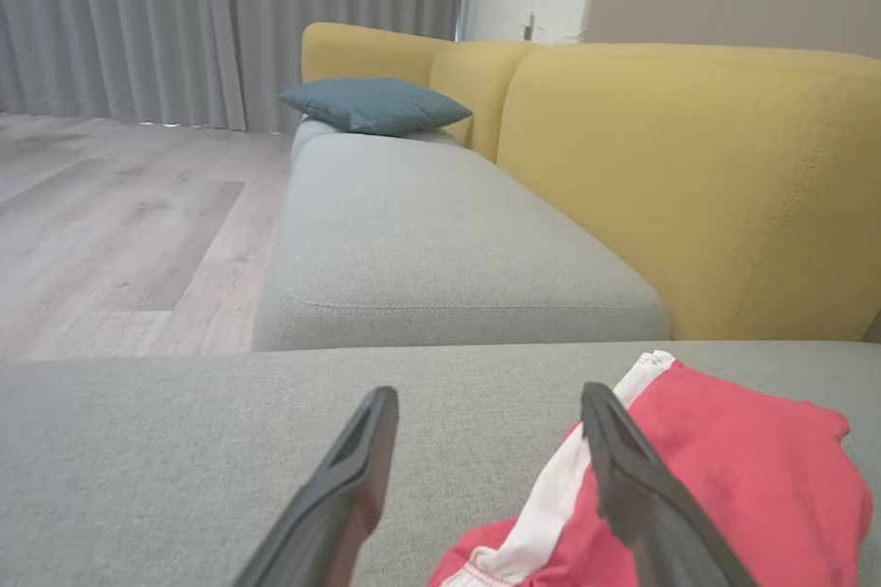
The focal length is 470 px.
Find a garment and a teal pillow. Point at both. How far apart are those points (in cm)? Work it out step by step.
Garment: at (535, 585), depth ~ 16.4 cm
Teal pillow: at (365, 105), depth ~ 144.7 cm
Gap across the image ~ 95.7 cm
Depth gap = 144.7 - 16.4 = 128.3 cm
Distance = sqrt(gap across the image**2 + depth gap**2) = sqrt(95.7**2 + 128.3**2) = 160.1 cm
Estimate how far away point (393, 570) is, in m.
0.216
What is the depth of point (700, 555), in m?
0.063
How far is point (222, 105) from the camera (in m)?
2.994
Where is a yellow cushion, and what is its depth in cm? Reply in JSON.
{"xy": [751, 164], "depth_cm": 59.5}
